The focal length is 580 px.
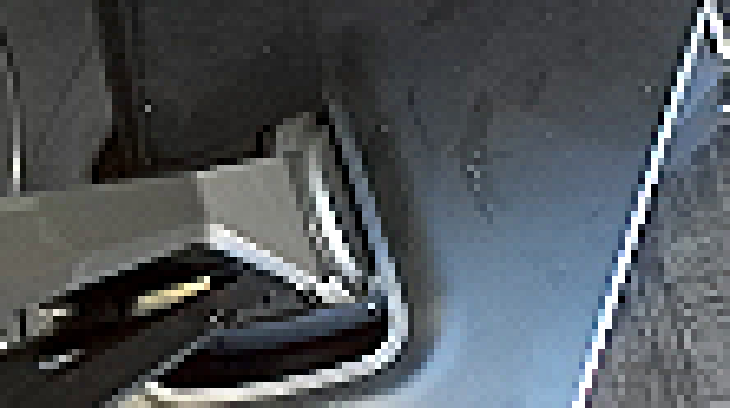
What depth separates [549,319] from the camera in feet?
1.27

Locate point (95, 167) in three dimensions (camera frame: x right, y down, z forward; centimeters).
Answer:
(-22.3, -3.0, 45.4)

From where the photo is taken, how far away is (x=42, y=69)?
1.604ft

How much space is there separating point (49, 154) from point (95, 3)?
5.57 inches

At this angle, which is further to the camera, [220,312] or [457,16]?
[457,16]

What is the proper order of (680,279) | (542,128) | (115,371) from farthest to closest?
(680,279), (542,128), (115,371)

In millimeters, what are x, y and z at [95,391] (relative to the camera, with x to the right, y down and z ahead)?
(-85, 59, 175)

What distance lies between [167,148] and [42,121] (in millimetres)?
124

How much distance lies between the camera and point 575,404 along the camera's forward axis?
0.38m

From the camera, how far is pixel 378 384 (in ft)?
1.35

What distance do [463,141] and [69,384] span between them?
295mm

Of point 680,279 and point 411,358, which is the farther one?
point 680,279

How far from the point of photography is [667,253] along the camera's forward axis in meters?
0.66

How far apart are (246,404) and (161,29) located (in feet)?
1.08

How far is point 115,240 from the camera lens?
0.636 ft

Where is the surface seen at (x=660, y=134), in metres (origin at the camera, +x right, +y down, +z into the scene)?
(0.179, -0.043, 0.371)

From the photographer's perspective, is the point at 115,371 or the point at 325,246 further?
the point at 325,246

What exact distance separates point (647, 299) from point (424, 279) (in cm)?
38.0

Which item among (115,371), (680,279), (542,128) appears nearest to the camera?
(115,371)

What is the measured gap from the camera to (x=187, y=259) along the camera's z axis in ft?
0.90

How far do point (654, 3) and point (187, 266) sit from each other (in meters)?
0.32

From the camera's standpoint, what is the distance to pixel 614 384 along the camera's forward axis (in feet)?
2.25

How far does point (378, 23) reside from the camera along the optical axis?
41.4 cm
